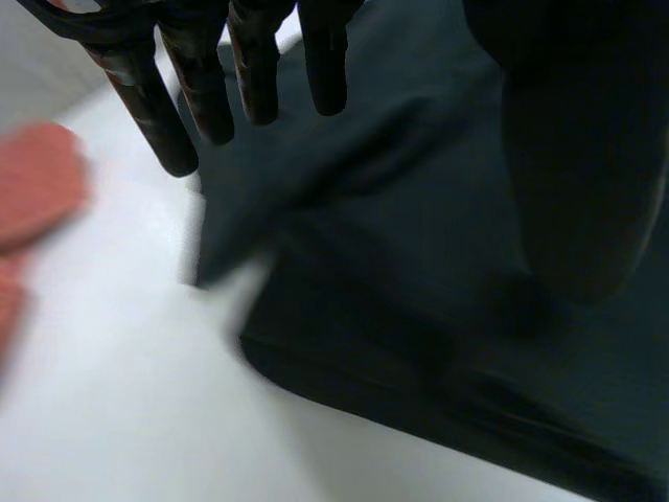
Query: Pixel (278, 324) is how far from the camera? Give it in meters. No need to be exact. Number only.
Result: 0.22
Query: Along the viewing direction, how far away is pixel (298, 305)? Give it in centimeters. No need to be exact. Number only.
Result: 22
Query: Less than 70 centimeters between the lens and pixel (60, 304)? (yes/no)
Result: Yes
